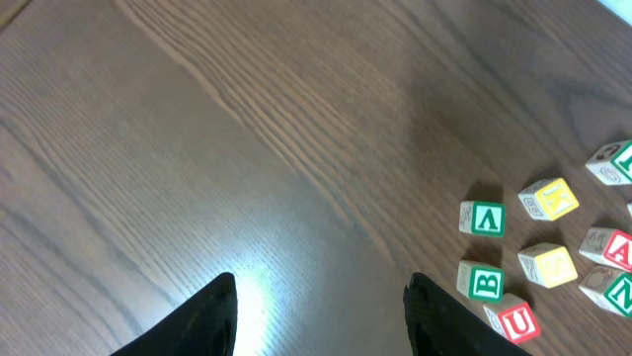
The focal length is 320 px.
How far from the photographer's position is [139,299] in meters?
0.34

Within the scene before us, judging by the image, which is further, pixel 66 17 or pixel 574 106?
pixel 66 17

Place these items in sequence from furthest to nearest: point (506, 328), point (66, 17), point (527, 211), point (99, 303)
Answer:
1. point (66, 17)
2. point (99, 303)
3. point (527, 211)
4. point (506, 328)

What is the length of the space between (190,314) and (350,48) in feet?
1.10

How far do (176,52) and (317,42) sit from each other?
16.1 centimetres

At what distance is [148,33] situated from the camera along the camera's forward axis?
366 mm

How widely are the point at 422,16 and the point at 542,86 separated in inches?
5.77

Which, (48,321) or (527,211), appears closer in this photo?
(527,211)

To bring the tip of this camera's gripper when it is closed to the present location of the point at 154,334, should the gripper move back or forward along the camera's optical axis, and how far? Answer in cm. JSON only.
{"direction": "back", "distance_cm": 3.4}

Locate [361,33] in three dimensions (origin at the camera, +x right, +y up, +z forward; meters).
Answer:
(0.047, 0.159, 0.350)

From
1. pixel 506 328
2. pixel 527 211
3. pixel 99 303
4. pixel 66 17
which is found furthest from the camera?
pixel 66 17

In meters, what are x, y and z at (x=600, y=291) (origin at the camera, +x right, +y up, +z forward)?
(0.256, -0.102, 0.288)

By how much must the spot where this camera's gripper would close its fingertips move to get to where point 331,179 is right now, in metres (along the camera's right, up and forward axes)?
(0.014, 0.033, 0.244)

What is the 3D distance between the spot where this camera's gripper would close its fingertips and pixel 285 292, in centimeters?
25.4

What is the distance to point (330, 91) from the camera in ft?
1.14

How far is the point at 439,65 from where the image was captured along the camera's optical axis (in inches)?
13.43

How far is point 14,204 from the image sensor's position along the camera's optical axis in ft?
1.18

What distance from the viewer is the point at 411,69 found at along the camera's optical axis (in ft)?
1.12

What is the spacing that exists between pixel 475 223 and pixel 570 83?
0.611 feet

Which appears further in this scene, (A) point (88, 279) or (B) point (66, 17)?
(B) point (66, 17)

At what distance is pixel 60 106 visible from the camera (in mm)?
366

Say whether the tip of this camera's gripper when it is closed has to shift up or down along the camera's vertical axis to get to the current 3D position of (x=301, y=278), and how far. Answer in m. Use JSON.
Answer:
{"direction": "down", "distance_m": 0.070}

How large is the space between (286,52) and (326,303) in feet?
0.89

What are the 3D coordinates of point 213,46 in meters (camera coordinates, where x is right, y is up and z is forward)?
(-0.118, 0.148, 0.359)

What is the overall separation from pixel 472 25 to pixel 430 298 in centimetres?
35.7

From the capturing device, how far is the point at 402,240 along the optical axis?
329mm

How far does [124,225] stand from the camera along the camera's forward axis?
350 mm
